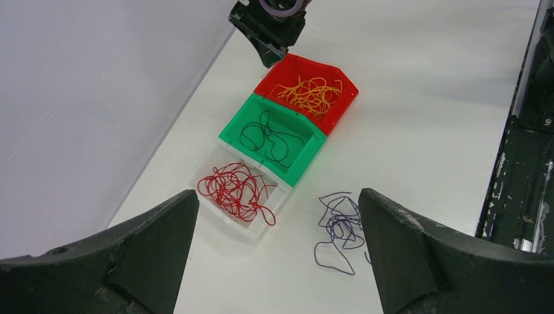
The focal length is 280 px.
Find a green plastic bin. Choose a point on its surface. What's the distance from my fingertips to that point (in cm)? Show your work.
Where the fingertips would meet: pixel (277, 193), depth ≈ 14.9 cm
Green plastic bin: pixel (272, 133), depth ≈ 62.7 cm
Ahead = object depth − fingertip depth = 62.7 − 14.9 = 47.8 cm
Right of the fingertips ≈ -1.9 cm
Down from the fingertips ≈ -7.2 cm
Total distance = √(ahead² + right² + down²) = √(47.8² + (-1.9)² + (-7.2)²) = 48.4 cm
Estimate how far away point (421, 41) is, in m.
0.614
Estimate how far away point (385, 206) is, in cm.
11.3
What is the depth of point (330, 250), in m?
0.490
